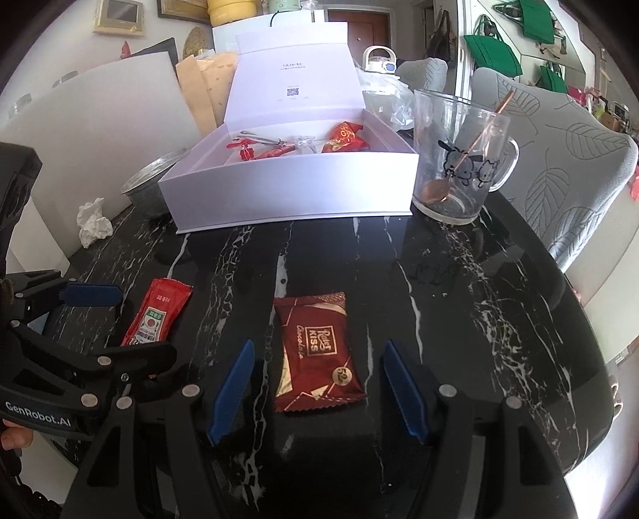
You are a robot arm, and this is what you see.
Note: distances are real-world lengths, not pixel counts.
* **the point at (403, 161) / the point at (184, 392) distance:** 0.199 meters
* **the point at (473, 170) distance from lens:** 0.145 meters
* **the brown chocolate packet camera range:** 0.120 meters
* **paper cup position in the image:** Not in this picture
